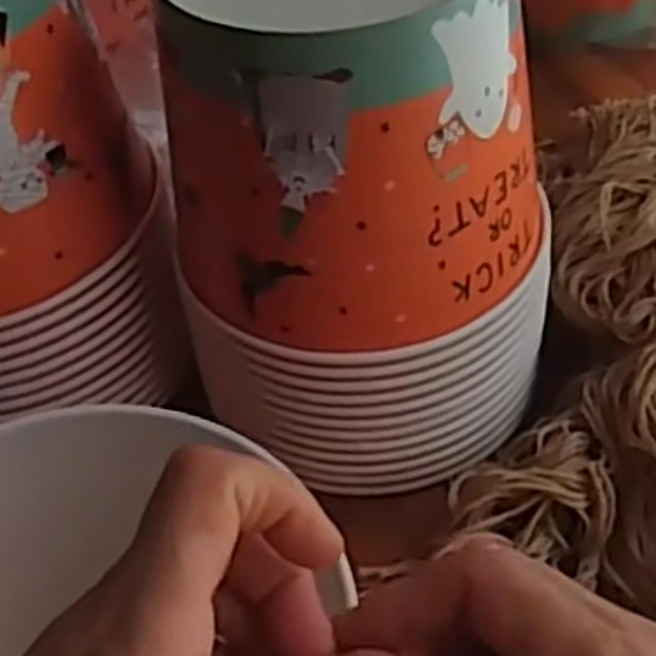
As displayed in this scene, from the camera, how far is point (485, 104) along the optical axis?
0.359m

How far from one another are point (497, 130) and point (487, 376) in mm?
127

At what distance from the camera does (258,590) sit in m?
0.268

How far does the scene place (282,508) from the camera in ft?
0.809

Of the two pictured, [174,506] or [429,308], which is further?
[429,308]

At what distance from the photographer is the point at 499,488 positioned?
41.6 centimetres

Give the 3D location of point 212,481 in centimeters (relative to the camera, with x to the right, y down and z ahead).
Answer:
(-2.5, 3.4, 23.4)

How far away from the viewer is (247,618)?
270mm

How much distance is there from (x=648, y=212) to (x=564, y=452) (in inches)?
4.76

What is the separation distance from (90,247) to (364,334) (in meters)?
0.121

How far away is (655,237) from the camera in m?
0.455

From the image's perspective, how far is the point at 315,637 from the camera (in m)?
0.264

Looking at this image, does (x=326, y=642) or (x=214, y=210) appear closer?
(x=326, y=642)

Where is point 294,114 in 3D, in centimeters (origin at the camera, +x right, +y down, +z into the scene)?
(-1.1, -7.0, 34.1)

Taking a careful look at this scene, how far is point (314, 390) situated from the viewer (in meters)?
0.423

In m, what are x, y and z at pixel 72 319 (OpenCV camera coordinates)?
(-0.109, -0.004, 0.449)

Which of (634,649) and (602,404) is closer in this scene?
(634,649)

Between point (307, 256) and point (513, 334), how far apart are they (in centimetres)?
12.0

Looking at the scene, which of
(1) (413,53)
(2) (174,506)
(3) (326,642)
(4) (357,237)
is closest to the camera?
(2) (174,506)

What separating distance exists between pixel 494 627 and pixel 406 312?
0.542 ft

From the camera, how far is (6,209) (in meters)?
0.397

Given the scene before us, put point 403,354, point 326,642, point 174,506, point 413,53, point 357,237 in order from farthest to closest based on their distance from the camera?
point 403,354, point 357,237, point 413,53, point 326,642, point 174,506
